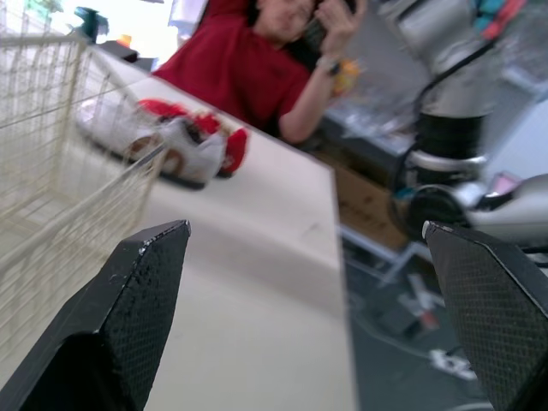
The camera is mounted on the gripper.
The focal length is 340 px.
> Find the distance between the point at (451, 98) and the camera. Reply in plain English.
Roughly 315 mm from the viewpoint.
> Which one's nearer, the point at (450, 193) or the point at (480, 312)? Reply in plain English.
The point at (480, 312) sits closer.
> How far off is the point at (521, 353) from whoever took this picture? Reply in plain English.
About 62 mm.
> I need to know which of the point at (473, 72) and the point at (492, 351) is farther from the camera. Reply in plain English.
The point at (473, 72), by depth.
